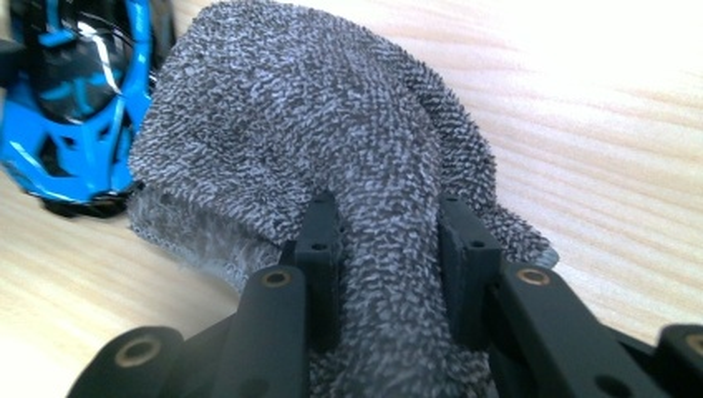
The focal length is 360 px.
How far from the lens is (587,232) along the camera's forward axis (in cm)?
13.2

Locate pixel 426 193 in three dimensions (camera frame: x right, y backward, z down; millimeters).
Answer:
(19, -89, -1)

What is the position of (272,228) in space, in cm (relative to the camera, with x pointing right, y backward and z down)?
(-2.0, -9.1, 0.7)

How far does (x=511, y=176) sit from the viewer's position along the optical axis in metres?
0.141

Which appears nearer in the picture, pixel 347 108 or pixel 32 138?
pixel 347 108

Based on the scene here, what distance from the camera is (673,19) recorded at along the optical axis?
16.0 centimetres

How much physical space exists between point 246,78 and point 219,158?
23mm

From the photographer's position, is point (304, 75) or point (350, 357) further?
point (304, 75)

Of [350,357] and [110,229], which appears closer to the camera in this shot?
[350,357]

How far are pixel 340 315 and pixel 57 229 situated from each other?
140 mm

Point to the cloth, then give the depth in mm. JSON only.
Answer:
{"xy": [290, 125], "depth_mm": 97}

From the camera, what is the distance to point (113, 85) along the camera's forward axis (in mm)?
141

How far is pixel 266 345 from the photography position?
0.052 metres

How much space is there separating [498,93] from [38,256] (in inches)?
7.94

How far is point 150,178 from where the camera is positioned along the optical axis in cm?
9.5

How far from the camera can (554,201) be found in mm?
137

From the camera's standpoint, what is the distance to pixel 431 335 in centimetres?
7.3

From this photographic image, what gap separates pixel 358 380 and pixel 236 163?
0.205 ft
